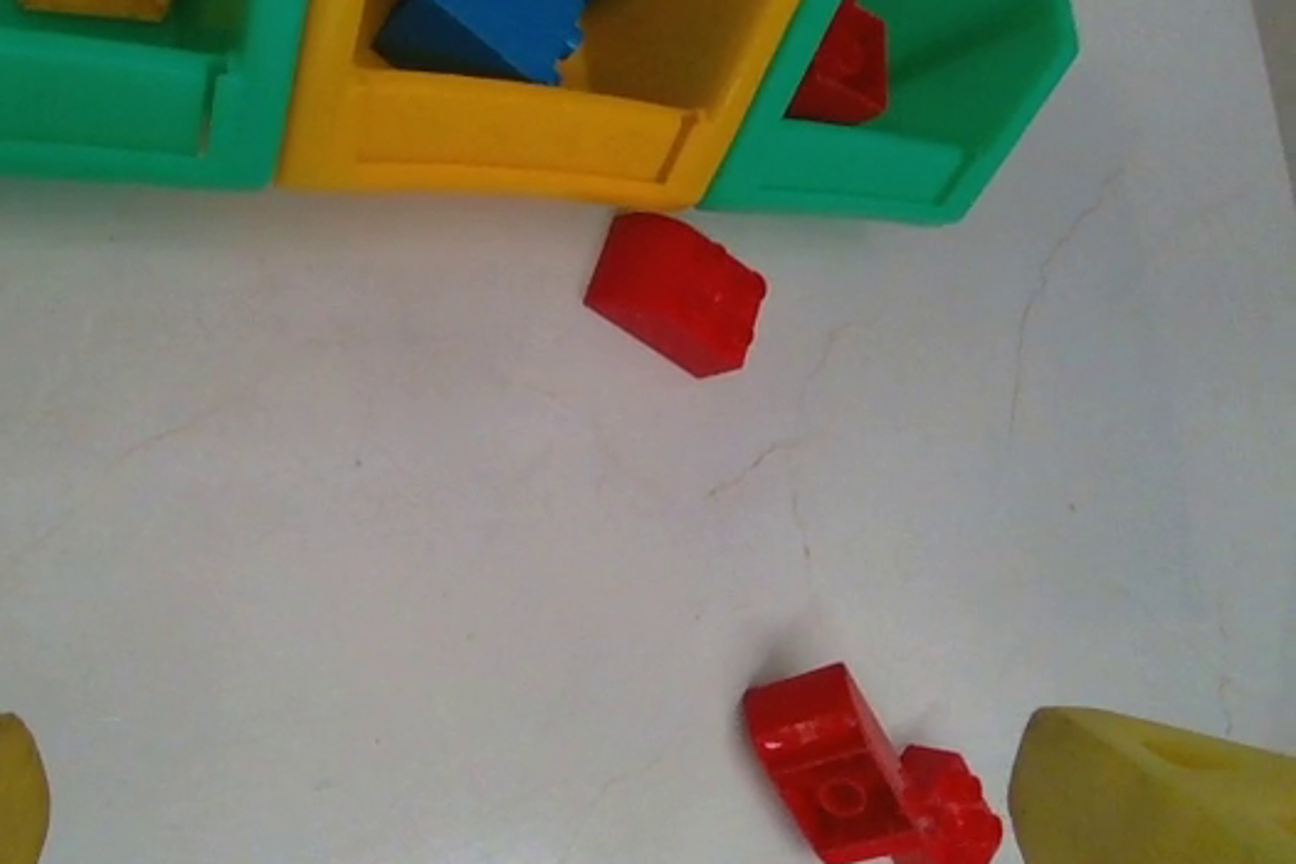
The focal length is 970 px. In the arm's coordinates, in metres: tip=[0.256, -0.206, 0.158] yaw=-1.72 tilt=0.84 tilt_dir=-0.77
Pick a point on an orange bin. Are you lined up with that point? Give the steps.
Orange bin: pixel (460, 144)
Going straight down, the gripper lands at: (177, 676)
Offset right in the picture: about 0.048 m
Offset up in the picture: about 0.118 m
Picture right, in the arm's axes = (cos(yaw), sin(yaw)) = (cos(-1.72), sin(-1.72)) = (-0.149, -0.989)
Picture up, in the arm's axes = (-sin(yaw), cos(yaw)) = (0.989, -0.149)
Move = offset right * picture right + offset up * picture up = 0.048 * (-0.149, -0.989) + 0.118 * (0.989, -0.149) = (0.110, -0.065) m
Goal = tip + move = (0.256, -0.206) + (0.110, -0.065) = (0.366, -0.271) m
Distance to move = sqrt(0.110^2 + (-0.065)^2) = 0.128 m
Lined up (within 0.02 m)? 0.128 >= 0.02, so no
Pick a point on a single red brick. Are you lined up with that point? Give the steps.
Single red brick: pixel (680, 290)
Going straight down, the gripper lands at: (177, 676)
Offset right in the picture: about 0.129 m
Offset up in the picture: about 0.101 m
Picture right, in the arm's axes = (cos(yaw), sin(yaw)) = (cos(-1.72), sin(-1.72)) = (-0.149, -0.989)
Picture up, in the arm's axes = (-sin(yaw), cos(yaw)) = (0.989, -0.149)
Move = offset right * picture right + offset up * picture up = 0.129 * (-0.149, -0.989) + 0.101 * (0.989, -0.149) = (0.081, -0.143) m
Goal = tip + move = (0.256, -0.206) + (0.081, -0.143) = (0.337, -0.349) m
Distance to move = sqrt(0.081^2 + (-0.143)^2) = 0.164 m
Lined up (within 0.02 m)? 0.164 >= 0.02, so no
